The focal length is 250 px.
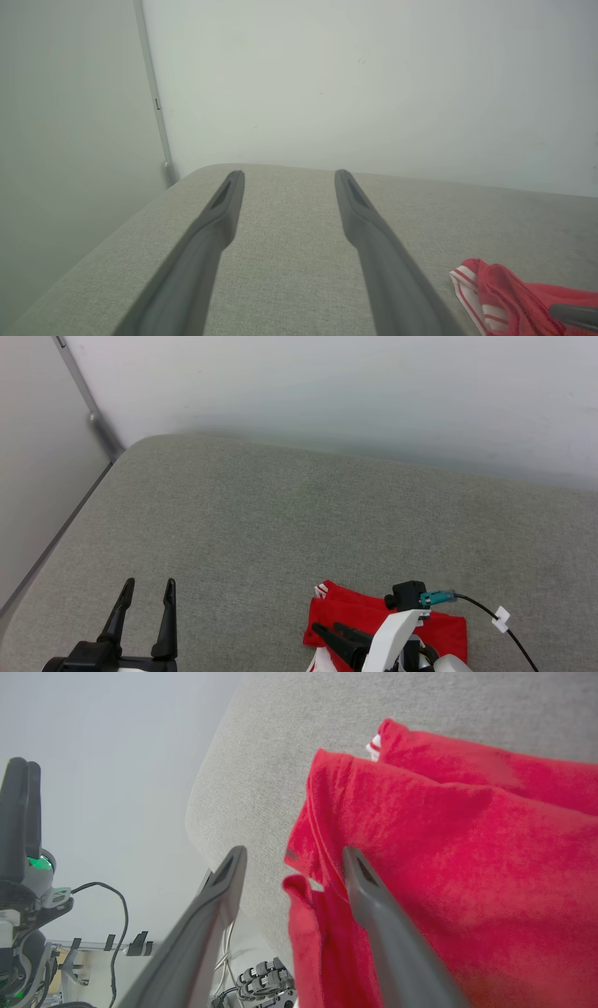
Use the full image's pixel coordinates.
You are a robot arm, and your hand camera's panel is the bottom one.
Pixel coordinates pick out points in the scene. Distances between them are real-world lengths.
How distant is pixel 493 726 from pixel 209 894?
156 millimetres

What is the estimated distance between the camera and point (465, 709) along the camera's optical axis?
135 mm

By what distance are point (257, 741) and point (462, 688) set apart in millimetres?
215

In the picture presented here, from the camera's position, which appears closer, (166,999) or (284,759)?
(166,999)

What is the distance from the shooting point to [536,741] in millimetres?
109

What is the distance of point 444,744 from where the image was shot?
0.123 meters

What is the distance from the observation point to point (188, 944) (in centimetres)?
6.4

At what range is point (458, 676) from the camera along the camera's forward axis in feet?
0.470

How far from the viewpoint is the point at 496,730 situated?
122mm

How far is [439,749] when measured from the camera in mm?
122

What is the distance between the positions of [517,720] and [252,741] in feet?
0.852

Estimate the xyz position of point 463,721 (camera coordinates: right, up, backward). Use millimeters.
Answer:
(91, 66, -134)

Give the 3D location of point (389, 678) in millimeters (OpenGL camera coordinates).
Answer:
(67, 120, -180)

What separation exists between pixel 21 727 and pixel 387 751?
0.678m

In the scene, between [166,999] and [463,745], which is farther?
[463,745]

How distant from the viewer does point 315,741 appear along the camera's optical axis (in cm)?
21.7

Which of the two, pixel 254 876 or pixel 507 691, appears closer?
pixel 507 691

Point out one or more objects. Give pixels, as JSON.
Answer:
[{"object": "red jersey", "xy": [472, 852]}]
